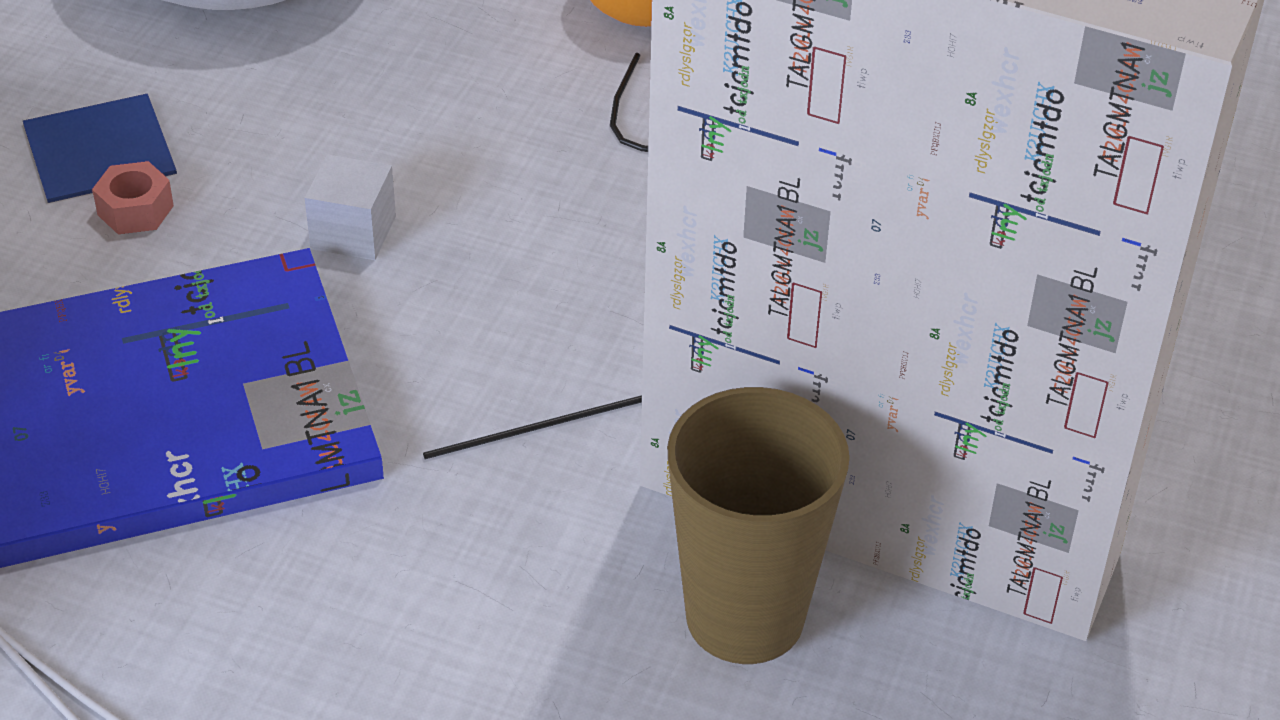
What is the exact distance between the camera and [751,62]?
2.662 ft

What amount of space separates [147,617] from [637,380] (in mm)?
246

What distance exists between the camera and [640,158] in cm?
115.3

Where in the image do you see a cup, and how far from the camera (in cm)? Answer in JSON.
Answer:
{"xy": [745, 555], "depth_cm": 86.9}

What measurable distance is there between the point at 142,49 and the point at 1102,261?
60.2 cm

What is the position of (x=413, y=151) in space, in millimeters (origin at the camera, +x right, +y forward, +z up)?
(-115, 1154, 105)

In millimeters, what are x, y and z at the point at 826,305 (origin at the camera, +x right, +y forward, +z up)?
(72, 876, 21)

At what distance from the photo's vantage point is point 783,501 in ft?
3.049

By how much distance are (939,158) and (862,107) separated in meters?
0.033

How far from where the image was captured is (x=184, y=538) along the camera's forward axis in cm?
97.2

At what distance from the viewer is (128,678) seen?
3.018ft

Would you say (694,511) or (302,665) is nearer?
(694,511)

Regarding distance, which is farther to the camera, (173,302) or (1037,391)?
(173,302)

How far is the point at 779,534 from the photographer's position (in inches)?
33.81

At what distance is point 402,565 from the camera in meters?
0.964

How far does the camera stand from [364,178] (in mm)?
1088

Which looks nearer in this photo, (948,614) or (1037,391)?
(1037,391)

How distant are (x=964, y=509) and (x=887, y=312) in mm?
102
